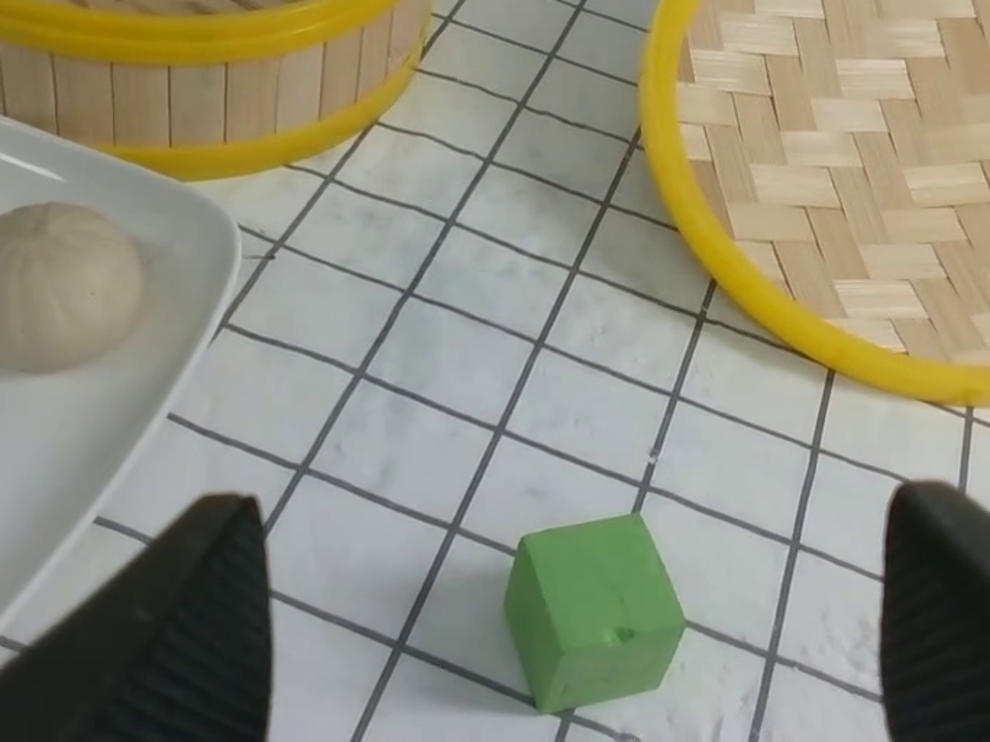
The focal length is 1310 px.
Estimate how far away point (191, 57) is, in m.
0.43
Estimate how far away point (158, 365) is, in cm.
39.3
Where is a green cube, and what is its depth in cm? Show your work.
Position in the image: (591, 602)
Edges: (512, 630), (674, 592)
Apparent size = sqrt((674 - 512)^2 + (630 - 592)^2) = 166 px
Real size: about 4.5 cm
Depth = focal length * real size / apparent size = 1310 * 4.5 / 166 = 35.5 cm
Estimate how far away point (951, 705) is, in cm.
10.1
